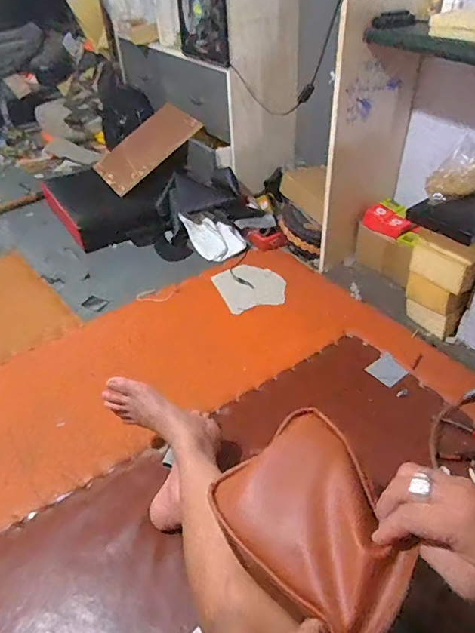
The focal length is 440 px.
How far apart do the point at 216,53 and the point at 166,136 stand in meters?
0.366

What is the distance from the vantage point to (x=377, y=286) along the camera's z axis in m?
1.327

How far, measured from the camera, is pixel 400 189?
1.325 meters

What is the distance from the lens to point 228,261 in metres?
1.403

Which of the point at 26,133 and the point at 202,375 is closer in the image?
the point at 202,375

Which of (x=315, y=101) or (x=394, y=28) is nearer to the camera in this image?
(x=394, y=28)

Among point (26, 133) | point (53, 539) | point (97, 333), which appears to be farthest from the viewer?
point (26, 133)

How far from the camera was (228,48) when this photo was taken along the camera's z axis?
4.354ft

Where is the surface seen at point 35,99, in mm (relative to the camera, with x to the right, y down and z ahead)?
(-915, -986, 2039)

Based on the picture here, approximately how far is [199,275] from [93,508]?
29.20 inches

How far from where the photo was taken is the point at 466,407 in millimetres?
981

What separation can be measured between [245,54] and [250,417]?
1.085 meters

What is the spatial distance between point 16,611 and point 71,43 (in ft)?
7.198

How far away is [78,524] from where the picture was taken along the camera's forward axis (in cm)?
84.4

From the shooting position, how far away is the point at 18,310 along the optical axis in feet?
4.441

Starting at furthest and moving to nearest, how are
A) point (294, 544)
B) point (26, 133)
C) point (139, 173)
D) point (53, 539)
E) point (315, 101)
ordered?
point (26, 133) > point (139, 173) > point (315, 101) > point (53, 539) > point (294, 544)

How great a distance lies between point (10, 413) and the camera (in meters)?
1.027

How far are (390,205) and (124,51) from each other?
4.620ft

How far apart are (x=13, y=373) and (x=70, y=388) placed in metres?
0.158

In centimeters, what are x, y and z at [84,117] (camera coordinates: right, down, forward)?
(-70.1, -92.0, 206.6)

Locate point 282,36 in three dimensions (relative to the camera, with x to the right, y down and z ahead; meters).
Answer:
(0.142, -0.871, 1.366)

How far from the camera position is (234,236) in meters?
1.498

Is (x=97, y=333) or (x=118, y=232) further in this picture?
(x=118, y=232)
